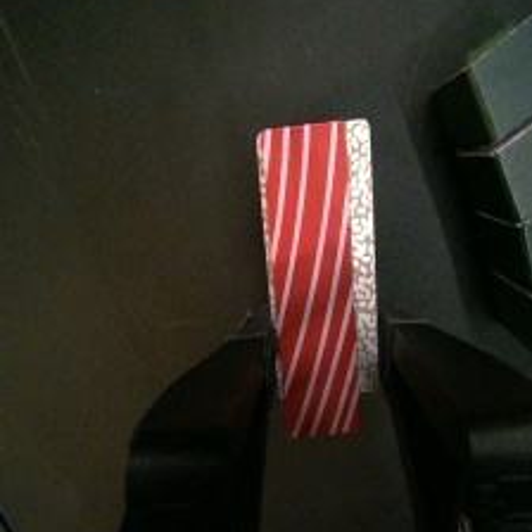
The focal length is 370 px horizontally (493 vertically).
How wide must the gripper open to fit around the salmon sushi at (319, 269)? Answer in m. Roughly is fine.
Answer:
Just about 0.03m.
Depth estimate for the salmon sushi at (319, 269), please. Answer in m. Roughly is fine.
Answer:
Estimated at 0.12m.
